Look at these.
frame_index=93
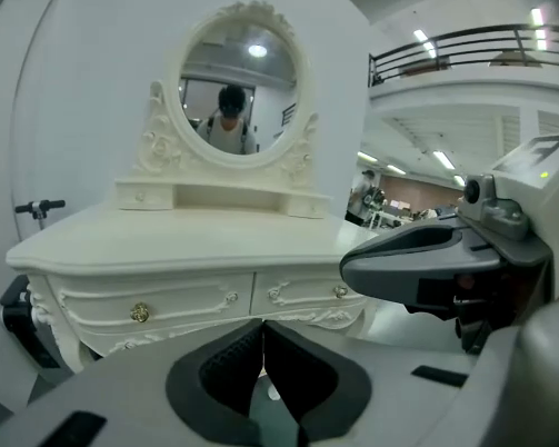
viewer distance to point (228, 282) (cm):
27
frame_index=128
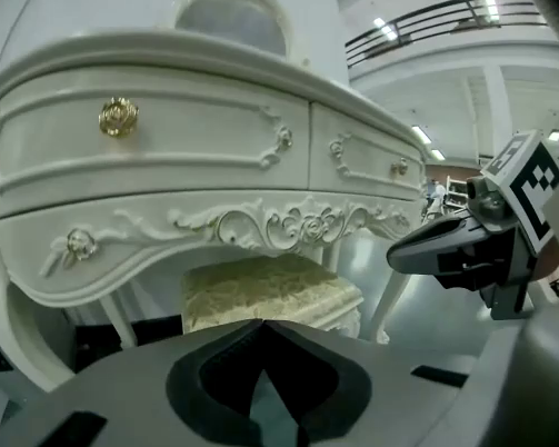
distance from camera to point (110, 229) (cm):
10
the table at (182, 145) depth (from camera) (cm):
13
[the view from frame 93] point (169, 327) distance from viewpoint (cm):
24
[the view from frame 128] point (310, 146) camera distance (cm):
21
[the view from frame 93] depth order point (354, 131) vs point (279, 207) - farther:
point (354, 131)
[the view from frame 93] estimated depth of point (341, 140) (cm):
74
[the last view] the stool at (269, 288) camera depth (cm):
29
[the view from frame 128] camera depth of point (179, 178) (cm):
13
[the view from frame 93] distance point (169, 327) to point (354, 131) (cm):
103
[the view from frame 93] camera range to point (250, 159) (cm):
58
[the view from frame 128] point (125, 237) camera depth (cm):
11
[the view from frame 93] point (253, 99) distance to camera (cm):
55
